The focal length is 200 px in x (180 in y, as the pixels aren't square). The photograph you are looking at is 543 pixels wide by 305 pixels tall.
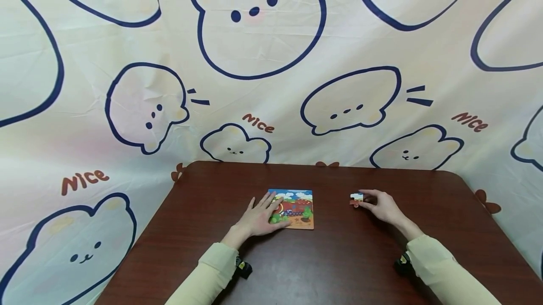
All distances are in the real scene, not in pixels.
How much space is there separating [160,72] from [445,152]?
0.89 m

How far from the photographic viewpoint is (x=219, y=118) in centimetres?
63.8

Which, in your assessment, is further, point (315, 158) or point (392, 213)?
point (315, 158)

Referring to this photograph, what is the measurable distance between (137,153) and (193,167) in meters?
0.27

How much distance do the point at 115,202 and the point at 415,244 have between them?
67.3 centimetres

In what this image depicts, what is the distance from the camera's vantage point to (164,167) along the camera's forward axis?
649 mm

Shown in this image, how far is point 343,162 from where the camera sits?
747 mm

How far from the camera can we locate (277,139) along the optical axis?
0.68m

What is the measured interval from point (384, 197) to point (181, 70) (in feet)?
2.19

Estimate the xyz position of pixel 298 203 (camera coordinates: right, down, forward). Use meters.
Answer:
(0.070, 0.176, 0.637)

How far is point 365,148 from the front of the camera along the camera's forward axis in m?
0.69

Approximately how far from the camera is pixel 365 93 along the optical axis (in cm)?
55.9

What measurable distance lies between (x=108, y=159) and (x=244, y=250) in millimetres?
410

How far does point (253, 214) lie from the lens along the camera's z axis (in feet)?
1.84

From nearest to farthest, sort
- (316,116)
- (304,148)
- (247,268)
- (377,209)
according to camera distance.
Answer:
(247,268) < (377,209) < (316,116) < (304,148)

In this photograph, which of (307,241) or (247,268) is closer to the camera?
(247,268)

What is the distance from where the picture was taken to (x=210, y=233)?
57.3 cm

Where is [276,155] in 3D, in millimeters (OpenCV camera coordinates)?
(0, 9, 748)

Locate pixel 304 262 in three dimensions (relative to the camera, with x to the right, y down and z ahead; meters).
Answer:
(0.071, 0.303, 0.506)

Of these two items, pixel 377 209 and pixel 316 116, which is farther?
pixel 316 116

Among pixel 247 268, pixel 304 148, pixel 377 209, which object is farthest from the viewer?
pixel 304 148

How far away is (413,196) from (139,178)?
2.636 feet

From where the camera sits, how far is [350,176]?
730mm
